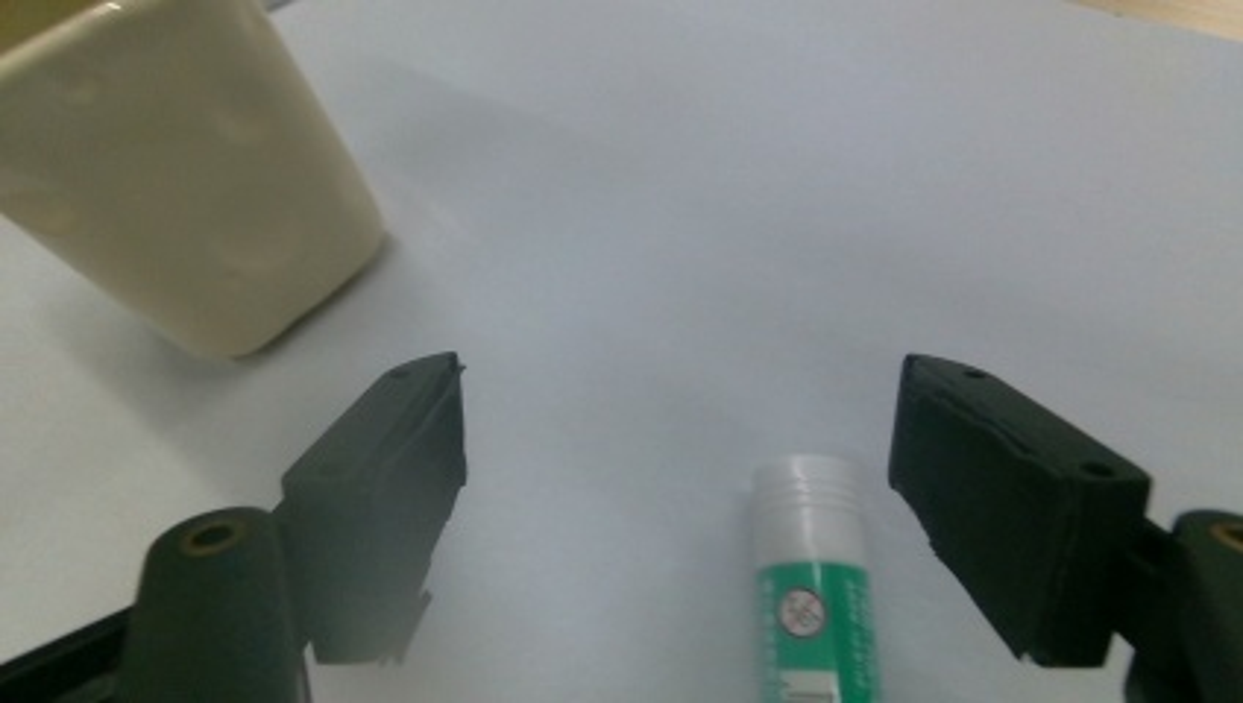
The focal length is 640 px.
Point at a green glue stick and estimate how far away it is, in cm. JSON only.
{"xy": [816, 666], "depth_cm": 12.9}
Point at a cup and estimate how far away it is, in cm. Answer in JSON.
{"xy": [183, 183], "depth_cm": 16.7}
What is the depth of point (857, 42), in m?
0.27
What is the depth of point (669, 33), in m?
0.29
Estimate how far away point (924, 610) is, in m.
0.15
